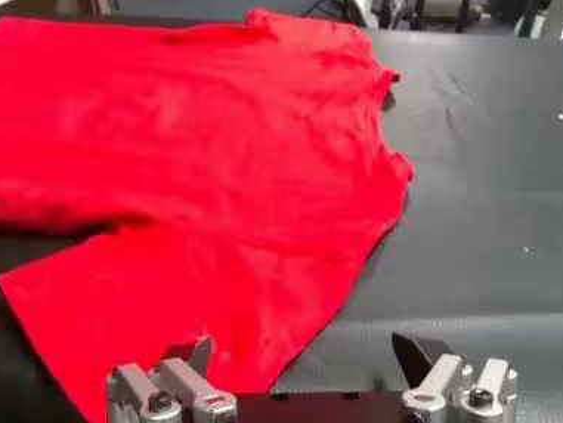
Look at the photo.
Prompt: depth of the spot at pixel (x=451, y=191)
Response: 36 cm

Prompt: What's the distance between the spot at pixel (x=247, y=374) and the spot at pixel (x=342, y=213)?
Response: 13 cm

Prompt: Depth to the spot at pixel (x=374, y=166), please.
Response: 36 cm

